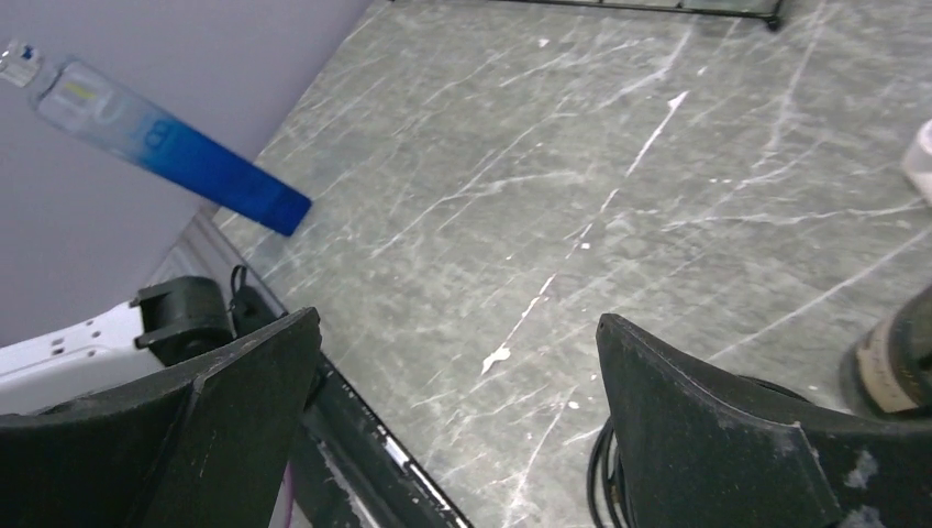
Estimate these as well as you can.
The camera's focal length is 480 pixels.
What's the remaining forward stroke to the bottle at x=88, y=107? Use a full sentence.
Answer: Along the gripper's pointing direction, the bottle at x=88, y=107 lies ahead of the fingertips by 28.3 centimetres.
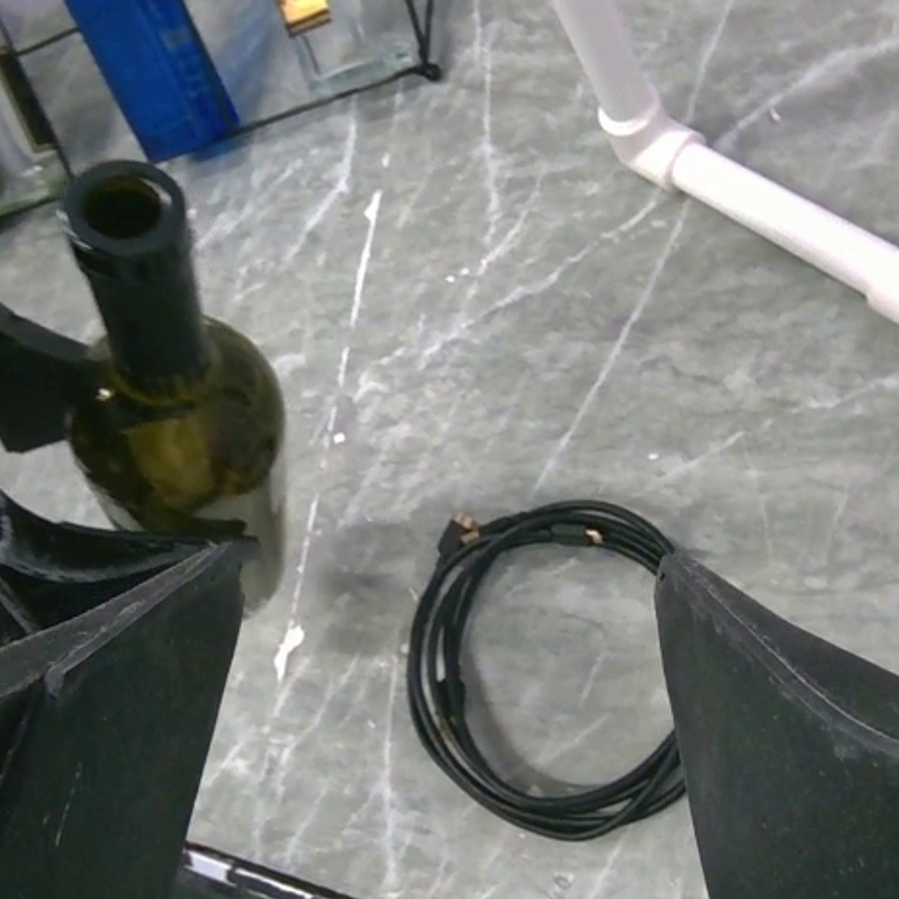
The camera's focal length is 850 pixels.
What's the remaining forward stroke to the bottle at x=178, y=407? Use a full sentence.
Answer: Along the gripper's pointing direction, the bottle at x=178, y=407 lies ahead of the fingertips by 10.0 centimetres.
